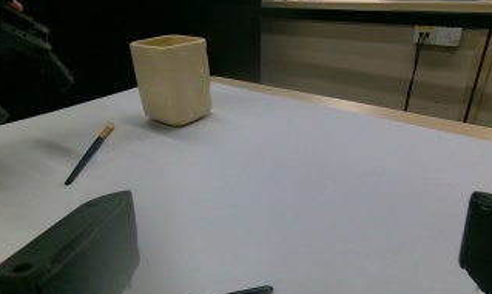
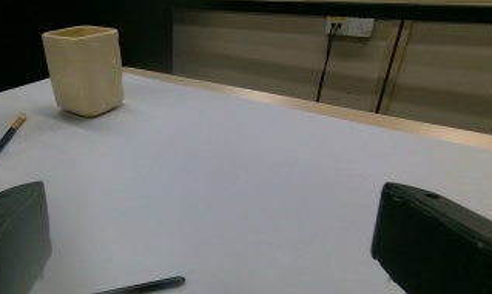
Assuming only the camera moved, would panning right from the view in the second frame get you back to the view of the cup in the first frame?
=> no
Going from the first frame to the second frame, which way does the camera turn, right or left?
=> right
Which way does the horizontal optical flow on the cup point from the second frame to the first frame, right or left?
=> right
